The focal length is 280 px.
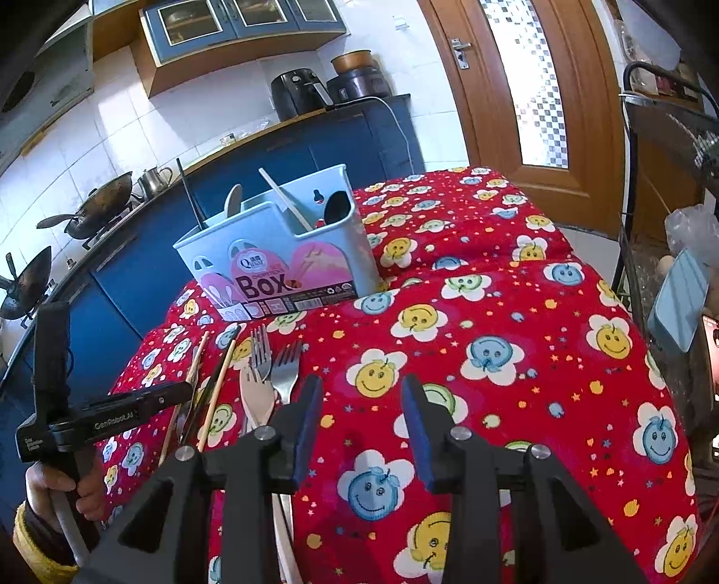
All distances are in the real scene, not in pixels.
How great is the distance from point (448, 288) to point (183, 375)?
0.274 m

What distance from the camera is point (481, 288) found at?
0.638 feet

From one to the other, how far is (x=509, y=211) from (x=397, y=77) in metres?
1.443

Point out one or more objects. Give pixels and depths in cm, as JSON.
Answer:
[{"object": "forks", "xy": [285, 377], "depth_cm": 19.0}]

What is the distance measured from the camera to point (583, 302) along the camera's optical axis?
0.150 m

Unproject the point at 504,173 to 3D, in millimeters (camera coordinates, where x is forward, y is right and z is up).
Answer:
(1170, 759, 728)

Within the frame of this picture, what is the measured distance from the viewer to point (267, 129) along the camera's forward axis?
2.393 feet

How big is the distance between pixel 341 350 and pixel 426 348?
6.2 centimetres

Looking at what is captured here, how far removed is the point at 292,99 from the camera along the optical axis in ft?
3.103

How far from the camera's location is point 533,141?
95.1 cm

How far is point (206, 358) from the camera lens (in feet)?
0.829

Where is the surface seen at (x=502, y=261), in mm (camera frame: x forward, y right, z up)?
(237, 136, 49)

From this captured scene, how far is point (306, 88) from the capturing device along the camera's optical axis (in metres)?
0.938

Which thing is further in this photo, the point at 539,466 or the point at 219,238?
the point at 219,238

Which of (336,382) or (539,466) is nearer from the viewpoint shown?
(539,466)

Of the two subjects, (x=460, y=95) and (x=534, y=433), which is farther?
(x=460, y=95)

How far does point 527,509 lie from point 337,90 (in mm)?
1624

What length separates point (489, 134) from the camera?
3.497 feet
